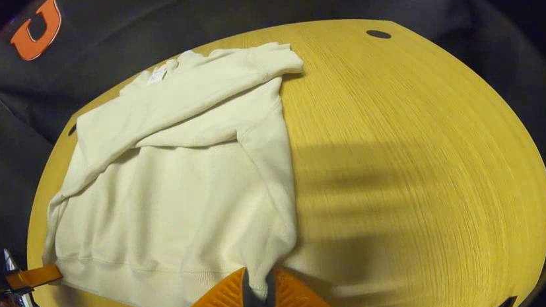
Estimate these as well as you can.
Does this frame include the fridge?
no
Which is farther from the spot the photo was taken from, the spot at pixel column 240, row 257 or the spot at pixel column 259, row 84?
spot at pixel column 259, row 84
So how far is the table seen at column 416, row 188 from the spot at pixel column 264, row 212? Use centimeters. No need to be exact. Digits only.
14
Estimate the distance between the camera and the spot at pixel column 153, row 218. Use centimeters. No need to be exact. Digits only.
17
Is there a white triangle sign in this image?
no
